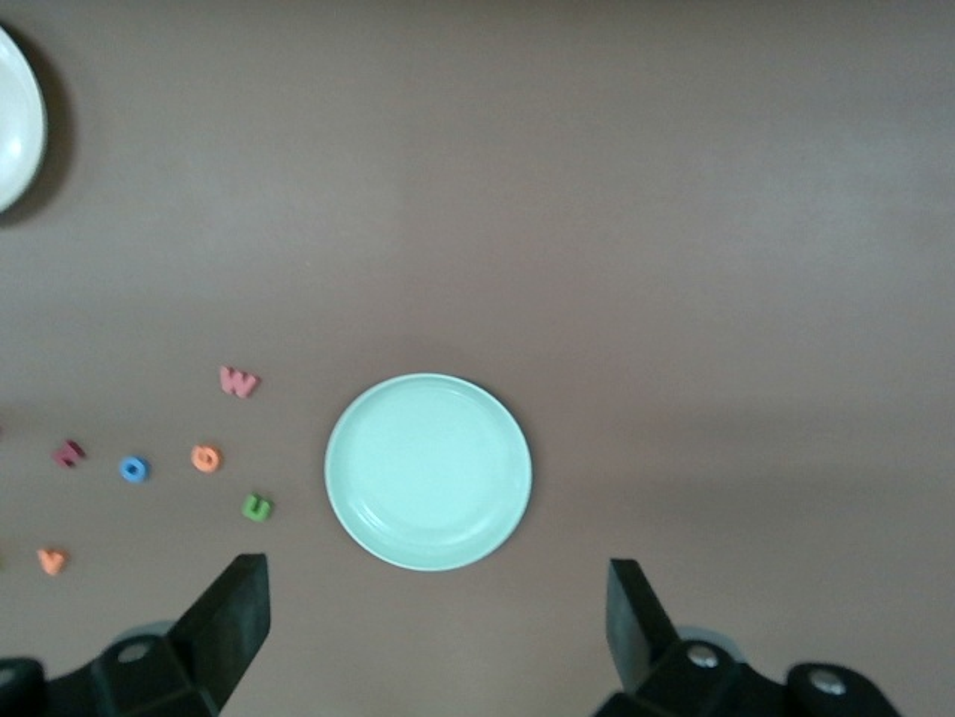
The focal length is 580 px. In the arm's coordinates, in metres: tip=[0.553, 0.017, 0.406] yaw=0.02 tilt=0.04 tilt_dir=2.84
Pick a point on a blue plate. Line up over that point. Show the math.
Blue plate: pixel (429, 456)
Spot straight below the gripper: (481, 378)
Offset right in the picture ~ -0.054 m
Offset up in the picture ~ -0.078 m
Picture right, in the arm's axes = (cos(yaw), sin(yaw)) = (cos(0.02), sin(0.02)) = (1.000, 0.020)
Picture up, in the arm's axes = (-sin(yaw), cos(yaw)) = (-0.020, 1.000)
Move = offset right * picture right + offset up * picture up = -0.054 * (1.000, 0.020) + (-0.078) * (-0.020, 1.000) = (-0.052, -0.079) m
New position = tip + move = (0.553, 0.017) + (-0.052, -0.079) = (0.501, -0.062) m
Distance to move = sqrt((-0.052)**2 + (-0.079)**2) = 0.095 m
Lined up before the move (within 0.02 m)? 0.095 >= 0.02, so no
